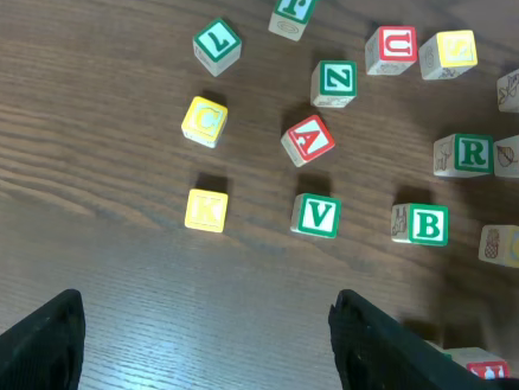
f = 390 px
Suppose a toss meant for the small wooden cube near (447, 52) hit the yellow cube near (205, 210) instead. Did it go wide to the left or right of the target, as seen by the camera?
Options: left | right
left
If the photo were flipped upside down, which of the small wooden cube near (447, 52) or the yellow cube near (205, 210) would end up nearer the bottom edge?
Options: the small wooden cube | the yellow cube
the small wooden cube
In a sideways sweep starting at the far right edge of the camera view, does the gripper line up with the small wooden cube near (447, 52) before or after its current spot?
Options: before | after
before
